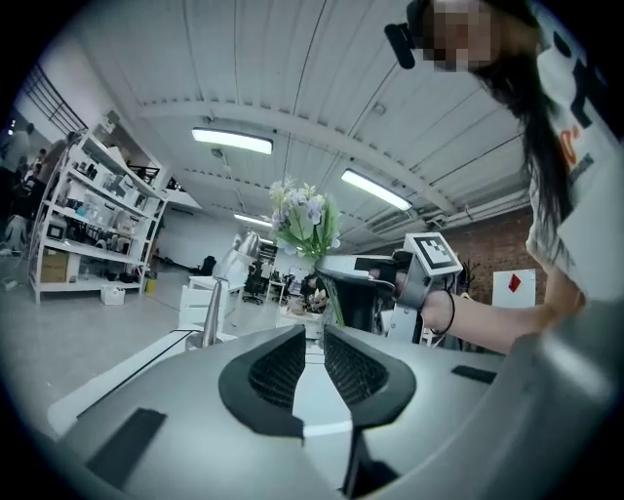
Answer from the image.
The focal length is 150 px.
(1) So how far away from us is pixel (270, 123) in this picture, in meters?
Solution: I'd estimate 1.382 meters.
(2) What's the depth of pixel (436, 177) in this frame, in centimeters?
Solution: Pixel (436, 177) sits about 168.5 centimeters away.
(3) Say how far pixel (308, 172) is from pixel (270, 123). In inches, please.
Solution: My estimate is 44.0 inches.
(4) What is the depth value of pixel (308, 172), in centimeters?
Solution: About 241.3 centimeters from the camera.
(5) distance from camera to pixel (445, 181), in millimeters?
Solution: I'd say 1648 millimeters.
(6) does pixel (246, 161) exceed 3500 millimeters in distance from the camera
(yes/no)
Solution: No
